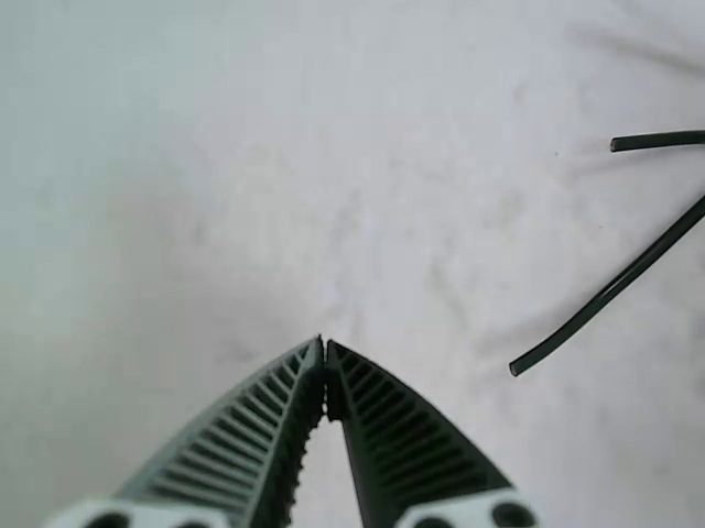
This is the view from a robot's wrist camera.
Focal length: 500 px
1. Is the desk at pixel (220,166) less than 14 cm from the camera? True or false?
False.
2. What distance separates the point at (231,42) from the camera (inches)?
7.7 in.
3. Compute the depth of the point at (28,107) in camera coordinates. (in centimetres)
20.0 cm.
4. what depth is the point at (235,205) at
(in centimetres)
18.1 cm.
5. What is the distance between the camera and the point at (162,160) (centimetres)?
18.8 cm.
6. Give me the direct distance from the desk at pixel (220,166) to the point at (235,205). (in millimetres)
16 mm.
